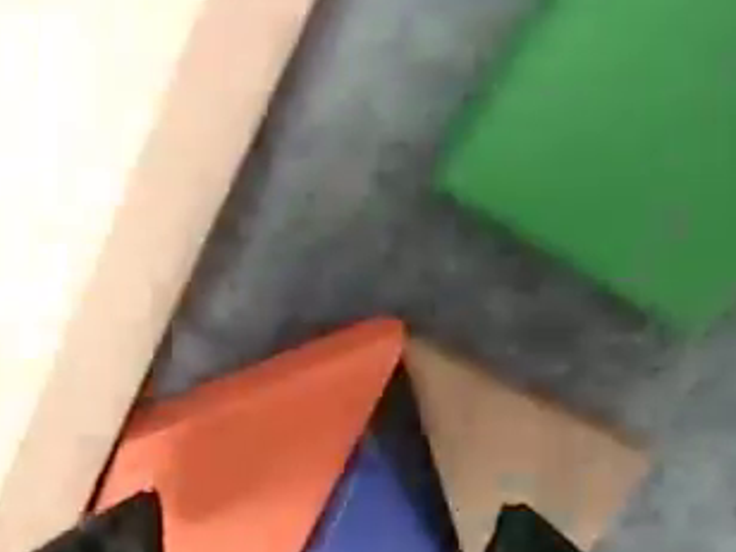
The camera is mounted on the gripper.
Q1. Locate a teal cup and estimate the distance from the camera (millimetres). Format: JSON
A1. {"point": null, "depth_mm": null}

